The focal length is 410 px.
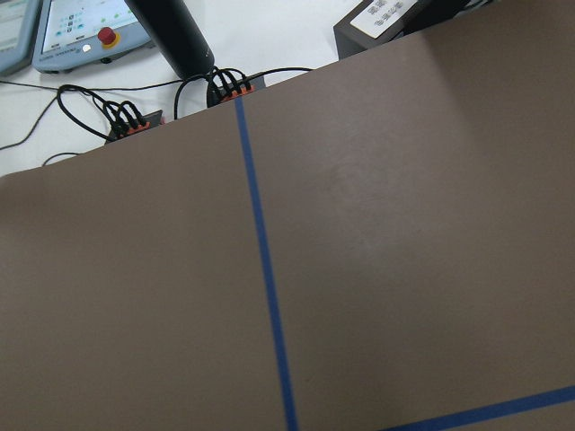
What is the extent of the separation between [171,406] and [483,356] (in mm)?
292

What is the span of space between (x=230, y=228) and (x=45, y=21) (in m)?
0.678

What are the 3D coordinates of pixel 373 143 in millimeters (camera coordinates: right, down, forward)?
(94, -78, 455)

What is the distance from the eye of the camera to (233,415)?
0.385 m

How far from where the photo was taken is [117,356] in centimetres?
43.4

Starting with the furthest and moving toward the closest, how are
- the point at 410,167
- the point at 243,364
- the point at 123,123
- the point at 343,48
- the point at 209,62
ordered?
the point at 209,62
the point at 123,123
the point at 343,48
the point at 410,167
the point at 243,364

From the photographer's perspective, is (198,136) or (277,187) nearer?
(277,187)

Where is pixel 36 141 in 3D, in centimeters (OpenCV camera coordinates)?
(-44.7, -12.9, 73.5)

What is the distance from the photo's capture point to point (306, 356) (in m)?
0.389

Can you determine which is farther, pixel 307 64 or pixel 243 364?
pixel 307 64

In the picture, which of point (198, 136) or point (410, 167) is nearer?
point (410, 167)

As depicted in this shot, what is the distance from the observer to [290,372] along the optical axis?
387 mm

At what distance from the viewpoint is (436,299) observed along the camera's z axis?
38.0 centimetres

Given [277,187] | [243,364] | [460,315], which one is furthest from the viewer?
[277,187]

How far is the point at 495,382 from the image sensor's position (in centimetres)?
34.5

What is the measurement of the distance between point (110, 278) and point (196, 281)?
4.22 inches

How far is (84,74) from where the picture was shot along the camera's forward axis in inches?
30.26

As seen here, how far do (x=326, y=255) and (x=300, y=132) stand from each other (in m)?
0.152

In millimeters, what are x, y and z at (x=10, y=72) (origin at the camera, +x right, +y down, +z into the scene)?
(-550, -281, 817)

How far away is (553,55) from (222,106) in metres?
0.378

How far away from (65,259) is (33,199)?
110mm

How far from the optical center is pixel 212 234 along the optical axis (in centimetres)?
46.0

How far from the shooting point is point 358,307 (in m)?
0.394
